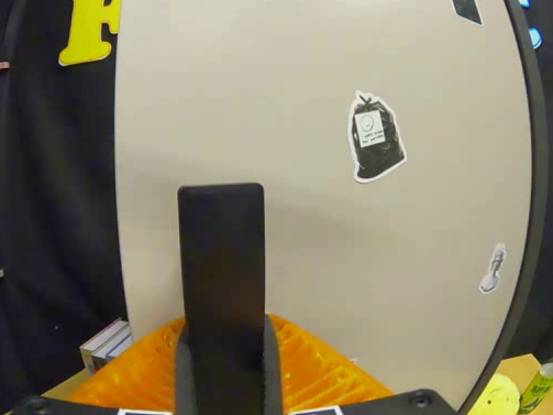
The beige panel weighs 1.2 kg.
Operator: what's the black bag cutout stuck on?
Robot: the beige panel
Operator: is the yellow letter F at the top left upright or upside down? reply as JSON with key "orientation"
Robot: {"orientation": "upright"}
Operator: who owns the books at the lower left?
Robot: can't tell from the photo
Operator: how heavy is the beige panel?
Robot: 1.2 kg
Operator: how far is it the point near <222, 305> to point <452, 31>
[cm]
Robot: 20.2 cm
